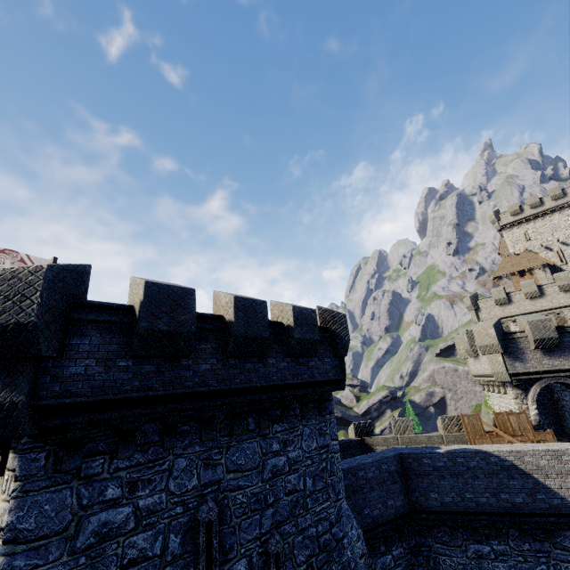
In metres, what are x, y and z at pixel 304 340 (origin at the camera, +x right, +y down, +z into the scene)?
(0.69, 2.00, 10.24)

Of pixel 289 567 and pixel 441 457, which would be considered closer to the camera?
pixel 289 567

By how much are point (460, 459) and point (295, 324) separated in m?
12.0

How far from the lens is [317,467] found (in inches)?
401

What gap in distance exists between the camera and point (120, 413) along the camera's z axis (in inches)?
248

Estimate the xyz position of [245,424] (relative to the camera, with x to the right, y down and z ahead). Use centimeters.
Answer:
(-122, 428, 875)

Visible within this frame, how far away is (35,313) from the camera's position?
17.6 ft

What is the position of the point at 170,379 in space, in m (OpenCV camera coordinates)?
(-2.88, 2.39, 7.17)

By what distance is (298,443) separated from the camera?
9930 mm

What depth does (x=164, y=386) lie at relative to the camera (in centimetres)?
702

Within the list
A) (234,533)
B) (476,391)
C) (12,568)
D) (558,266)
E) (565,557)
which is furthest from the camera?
(476,391)

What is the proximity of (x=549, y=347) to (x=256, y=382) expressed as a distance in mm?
19466

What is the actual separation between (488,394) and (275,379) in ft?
68.3

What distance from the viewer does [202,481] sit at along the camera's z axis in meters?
7.44

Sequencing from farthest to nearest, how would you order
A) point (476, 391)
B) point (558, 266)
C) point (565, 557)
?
point (476, 391), point (558, 266), point (565, 557)

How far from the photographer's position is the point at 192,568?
6.72 m

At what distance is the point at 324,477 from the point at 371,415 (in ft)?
224

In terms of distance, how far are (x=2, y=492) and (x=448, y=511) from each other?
17252mm

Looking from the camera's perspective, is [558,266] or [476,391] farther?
[476,391]

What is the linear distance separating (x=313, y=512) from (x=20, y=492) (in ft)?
26.8

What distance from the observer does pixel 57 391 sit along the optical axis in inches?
222

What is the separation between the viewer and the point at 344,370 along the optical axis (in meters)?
11.9

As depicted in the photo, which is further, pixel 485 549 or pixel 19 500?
pixel 485 549
